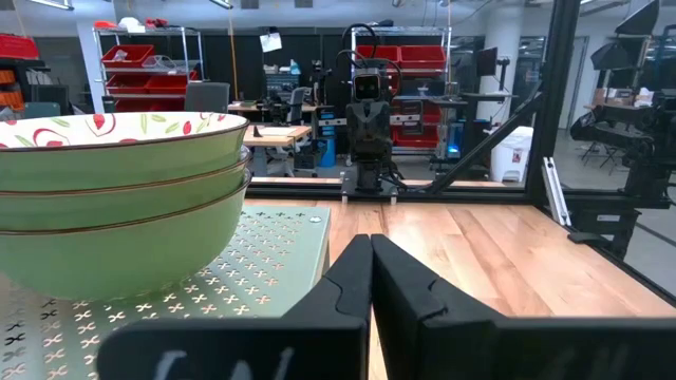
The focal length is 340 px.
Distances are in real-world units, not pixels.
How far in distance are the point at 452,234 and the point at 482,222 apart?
0.10 metres

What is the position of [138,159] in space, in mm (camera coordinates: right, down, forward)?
(-68, -11, 115)

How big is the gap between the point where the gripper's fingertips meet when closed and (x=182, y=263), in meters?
0.09

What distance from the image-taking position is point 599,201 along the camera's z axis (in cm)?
73.8

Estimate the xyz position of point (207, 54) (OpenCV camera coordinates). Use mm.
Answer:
(-1729, -1808, 4411)

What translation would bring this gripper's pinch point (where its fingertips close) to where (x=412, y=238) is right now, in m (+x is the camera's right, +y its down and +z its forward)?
(0.113, 0.057, 0.479)

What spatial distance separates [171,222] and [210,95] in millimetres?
3376

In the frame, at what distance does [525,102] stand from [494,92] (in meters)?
3.46

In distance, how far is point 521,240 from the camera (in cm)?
58.3

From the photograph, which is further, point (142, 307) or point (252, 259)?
point (252, 259)

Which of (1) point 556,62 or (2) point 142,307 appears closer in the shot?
(2) point 142,307

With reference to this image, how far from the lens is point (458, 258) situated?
1.718 ft

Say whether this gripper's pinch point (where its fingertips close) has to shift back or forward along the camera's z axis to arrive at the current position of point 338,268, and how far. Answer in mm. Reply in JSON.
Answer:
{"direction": "back", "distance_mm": 31}

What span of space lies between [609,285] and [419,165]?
380.4 cm

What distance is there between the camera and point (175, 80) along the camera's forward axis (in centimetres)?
436.6

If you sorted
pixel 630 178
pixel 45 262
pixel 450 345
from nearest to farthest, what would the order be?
1. pixel 450 345
2. pixel 45 262
3. pixel 630 178

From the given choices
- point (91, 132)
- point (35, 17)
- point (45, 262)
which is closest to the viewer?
point (45, 262)

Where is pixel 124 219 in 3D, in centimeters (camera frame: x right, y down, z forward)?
(-7.8, 0.9, 12.2)

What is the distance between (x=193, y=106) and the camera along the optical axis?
3158 mm

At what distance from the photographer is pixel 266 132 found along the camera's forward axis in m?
2.25

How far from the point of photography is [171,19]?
14.104 ft

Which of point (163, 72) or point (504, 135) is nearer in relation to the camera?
point (504, 135)

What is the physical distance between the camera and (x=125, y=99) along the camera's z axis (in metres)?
4.34

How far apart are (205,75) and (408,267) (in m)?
5.00

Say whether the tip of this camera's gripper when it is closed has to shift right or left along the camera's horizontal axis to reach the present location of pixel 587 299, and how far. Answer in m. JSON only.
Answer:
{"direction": "right", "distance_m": 0.298}

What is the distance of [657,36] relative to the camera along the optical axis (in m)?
3.35

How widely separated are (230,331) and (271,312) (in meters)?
0.13
